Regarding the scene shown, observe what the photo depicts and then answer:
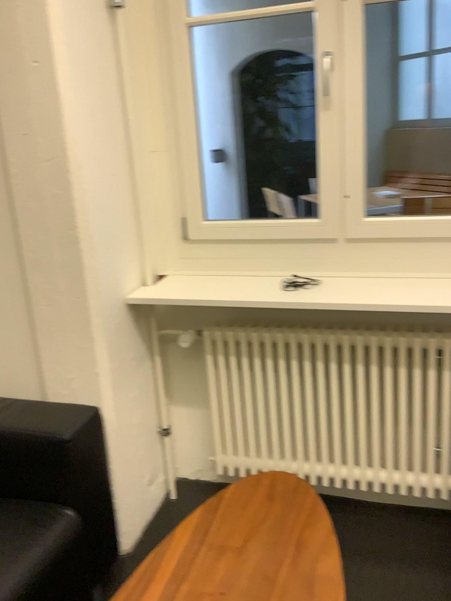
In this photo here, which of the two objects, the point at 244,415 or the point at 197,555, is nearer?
the point at 197,555

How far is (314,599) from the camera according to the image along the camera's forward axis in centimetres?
139

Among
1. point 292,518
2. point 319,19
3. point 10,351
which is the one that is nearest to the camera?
point 292,518

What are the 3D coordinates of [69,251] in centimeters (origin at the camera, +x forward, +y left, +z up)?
(189, 50, 16)

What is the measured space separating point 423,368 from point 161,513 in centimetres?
113

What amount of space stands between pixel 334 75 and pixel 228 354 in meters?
1.05

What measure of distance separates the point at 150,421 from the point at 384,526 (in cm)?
94

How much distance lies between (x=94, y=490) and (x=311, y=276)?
103 centimetres

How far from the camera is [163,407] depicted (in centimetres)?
238

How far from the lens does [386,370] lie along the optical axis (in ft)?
6.64

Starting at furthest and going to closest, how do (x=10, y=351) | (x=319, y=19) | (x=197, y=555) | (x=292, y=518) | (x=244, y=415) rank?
(x=244, y=415)
(x=10, y=351)
(x=319, y=19)
(x=292, y=518)
(x=197, y=555)

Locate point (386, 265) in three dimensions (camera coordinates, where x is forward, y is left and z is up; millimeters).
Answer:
(2121, -578, 127)

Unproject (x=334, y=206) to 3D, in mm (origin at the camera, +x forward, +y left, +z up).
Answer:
(2125, -390, 338)

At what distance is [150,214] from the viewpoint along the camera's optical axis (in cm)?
221

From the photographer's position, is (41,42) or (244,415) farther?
(244,415)

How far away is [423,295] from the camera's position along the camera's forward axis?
6.10 feet

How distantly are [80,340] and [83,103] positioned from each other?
2.47 ft

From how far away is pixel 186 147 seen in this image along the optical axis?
7.41 ft

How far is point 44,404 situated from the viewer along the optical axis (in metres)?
1.85

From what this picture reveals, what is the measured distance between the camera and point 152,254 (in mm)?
2283

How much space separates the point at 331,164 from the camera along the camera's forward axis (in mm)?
2082

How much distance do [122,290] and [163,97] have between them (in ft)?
2.43
